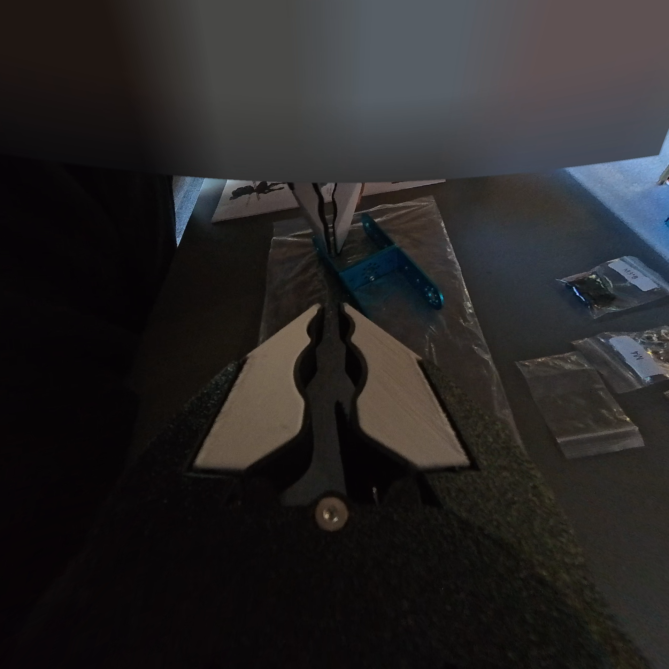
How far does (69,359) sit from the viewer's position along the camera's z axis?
0.645ft

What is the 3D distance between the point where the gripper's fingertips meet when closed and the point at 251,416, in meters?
0.088

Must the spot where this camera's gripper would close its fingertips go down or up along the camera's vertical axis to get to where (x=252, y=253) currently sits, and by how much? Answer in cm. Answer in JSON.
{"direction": "up", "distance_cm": 7.3}

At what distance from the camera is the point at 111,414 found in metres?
0.214

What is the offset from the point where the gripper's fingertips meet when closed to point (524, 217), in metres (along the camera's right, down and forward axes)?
(0.174, -0.091, 0.103)

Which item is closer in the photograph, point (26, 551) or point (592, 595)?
point (592, 595)

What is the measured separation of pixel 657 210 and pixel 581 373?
0.170 m

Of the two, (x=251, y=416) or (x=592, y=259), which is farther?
(x=592, y=259)

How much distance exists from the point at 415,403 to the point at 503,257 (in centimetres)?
21.5

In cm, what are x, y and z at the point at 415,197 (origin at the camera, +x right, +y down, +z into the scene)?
(8.8, -14.8, 30.3)

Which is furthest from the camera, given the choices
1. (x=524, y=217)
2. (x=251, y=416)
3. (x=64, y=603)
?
(x=524, y=217)

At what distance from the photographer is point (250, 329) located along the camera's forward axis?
25.0 cm

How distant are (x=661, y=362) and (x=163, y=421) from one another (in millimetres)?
335

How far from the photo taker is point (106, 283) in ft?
0.778

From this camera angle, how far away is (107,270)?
23.7 centimetres

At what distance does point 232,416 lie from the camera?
0.075 metres

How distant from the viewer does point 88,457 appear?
19.5 cm

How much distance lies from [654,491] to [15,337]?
0.357m

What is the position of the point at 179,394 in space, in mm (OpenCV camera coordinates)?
(-126, 48, 228)

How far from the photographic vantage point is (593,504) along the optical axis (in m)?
0.141

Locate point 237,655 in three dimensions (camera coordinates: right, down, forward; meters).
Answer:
(-0.013, 0.043, 0.037)

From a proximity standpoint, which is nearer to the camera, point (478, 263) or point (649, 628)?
point (649, 628)

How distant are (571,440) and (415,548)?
16.5cm

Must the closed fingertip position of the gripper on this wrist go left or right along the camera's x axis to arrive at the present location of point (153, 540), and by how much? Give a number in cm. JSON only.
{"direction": "left", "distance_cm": 3.2}

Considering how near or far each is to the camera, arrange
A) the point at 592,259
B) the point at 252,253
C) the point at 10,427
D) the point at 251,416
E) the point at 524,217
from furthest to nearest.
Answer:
the point at 252,253
the point at 524,217
the point at 592,259
the point at 10,427
the point at 251,416

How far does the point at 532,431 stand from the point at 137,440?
0.271 m

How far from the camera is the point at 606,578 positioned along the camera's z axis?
0.415 feet
